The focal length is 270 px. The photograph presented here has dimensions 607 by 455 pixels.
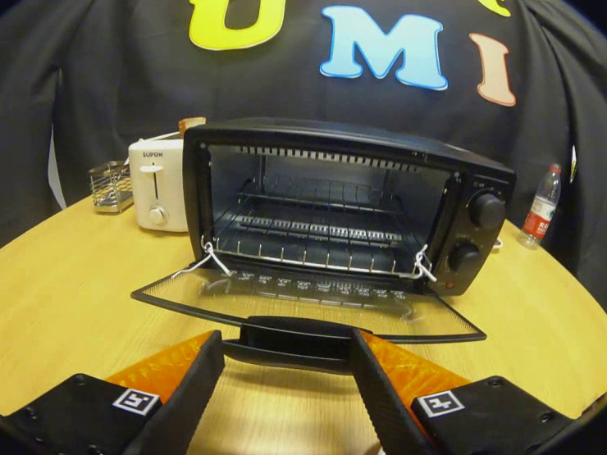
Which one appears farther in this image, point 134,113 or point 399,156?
point 134,113

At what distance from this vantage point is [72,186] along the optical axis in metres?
0.628

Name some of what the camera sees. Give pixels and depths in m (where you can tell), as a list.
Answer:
- plastic bottle (541, 207)
- wire rack (312, 242)
- white toaster (158, 186): 0.333 m
- small wire basket (111, 188)
- toaster oven (337, 207): 0.460 m
- door handle (288, 339)

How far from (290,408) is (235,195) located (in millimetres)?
287

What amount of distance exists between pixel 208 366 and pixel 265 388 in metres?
0.098

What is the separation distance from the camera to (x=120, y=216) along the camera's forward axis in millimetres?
418

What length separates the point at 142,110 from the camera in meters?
0.595

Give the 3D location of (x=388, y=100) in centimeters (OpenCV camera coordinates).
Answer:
(22.2, -37.9, 60.2)

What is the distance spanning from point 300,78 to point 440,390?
2.367ft

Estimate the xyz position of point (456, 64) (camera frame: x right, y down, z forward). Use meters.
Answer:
(0.442, -0.538, 0.533)

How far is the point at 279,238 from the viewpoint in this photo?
0.353 meters

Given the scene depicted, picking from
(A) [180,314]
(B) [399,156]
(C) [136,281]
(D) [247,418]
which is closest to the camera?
(D) [247,418]

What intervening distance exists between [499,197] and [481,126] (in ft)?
1.982

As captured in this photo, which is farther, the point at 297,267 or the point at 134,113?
the point at 134,113

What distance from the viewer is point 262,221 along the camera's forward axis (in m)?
0.387

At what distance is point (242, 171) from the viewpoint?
0.363 meters

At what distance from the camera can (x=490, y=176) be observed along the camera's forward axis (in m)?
0.205

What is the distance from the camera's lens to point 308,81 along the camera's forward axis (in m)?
0.589
